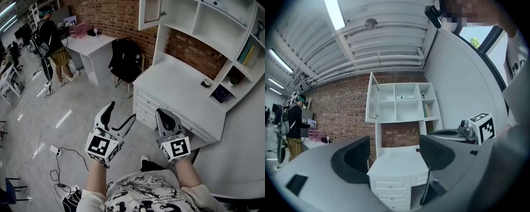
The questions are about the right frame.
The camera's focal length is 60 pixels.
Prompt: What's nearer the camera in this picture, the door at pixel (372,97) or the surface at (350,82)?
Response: The door at pixel (372,97) sits closer.

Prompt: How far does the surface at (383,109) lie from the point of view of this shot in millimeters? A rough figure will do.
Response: 1222 millimetres or so.

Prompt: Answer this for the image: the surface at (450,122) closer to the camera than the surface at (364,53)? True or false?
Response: true

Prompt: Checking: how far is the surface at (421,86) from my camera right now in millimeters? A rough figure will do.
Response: It's roughly 1161 millimetres from the lens.

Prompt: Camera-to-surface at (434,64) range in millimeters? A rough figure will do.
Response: It's about 1141 millimetres away.

